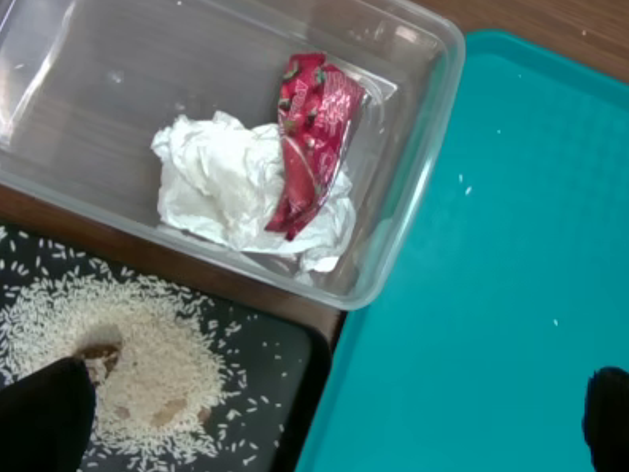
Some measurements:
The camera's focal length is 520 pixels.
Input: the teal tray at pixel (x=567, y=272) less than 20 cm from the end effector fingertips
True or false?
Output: false
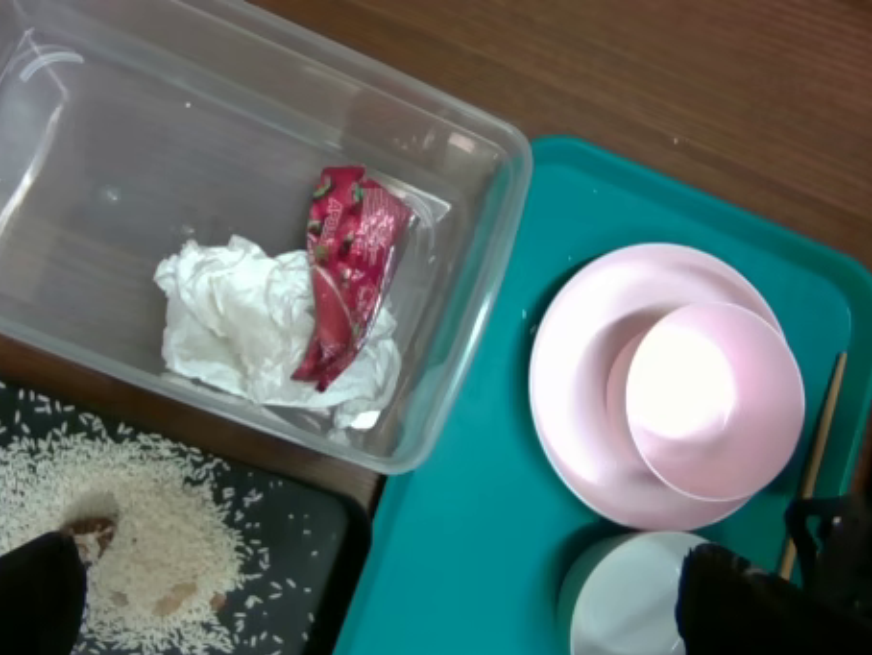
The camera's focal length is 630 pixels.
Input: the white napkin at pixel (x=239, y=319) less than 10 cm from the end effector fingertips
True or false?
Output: false
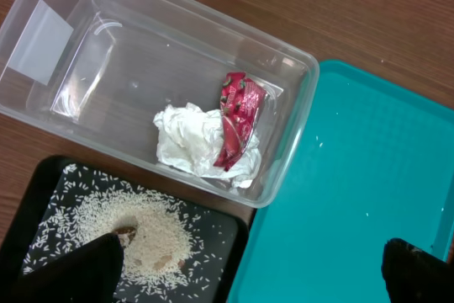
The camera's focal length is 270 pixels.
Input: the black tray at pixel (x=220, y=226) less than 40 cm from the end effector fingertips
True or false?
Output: true
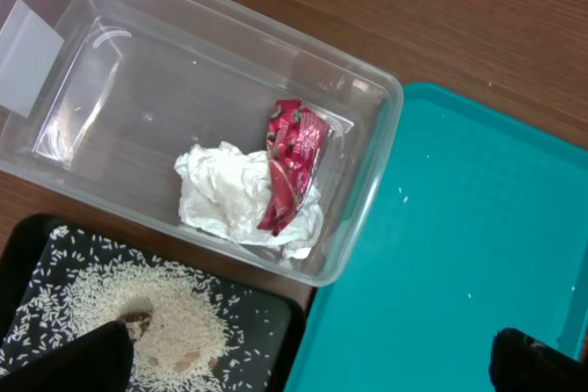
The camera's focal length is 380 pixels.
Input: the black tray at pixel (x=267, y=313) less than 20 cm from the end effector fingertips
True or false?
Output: false
